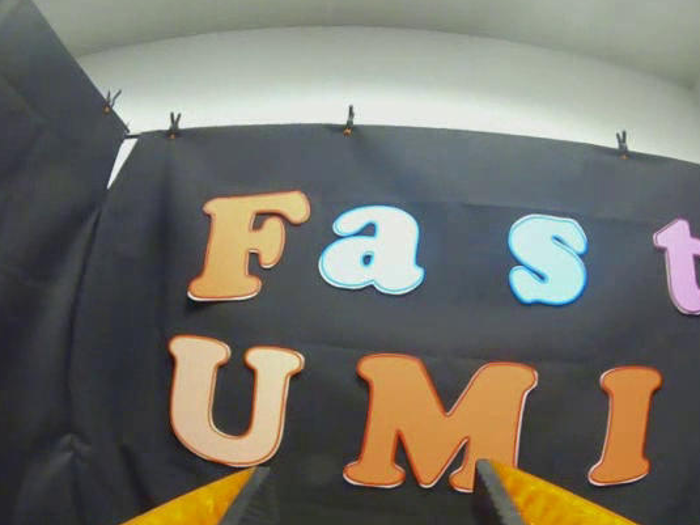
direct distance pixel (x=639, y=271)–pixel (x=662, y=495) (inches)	23
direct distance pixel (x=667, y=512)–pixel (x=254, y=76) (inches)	98
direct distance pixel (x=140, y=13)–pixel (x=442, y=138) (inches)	91
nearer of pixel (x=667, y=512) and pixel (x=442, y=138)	pixel (x=667, y=512)
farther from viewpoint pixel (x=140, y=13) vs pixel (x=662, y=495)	pixel (x=140, y=13)
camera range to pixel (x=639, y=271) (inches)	31
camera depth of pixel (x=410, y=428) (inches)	28
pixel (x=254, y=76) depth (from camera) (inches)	75
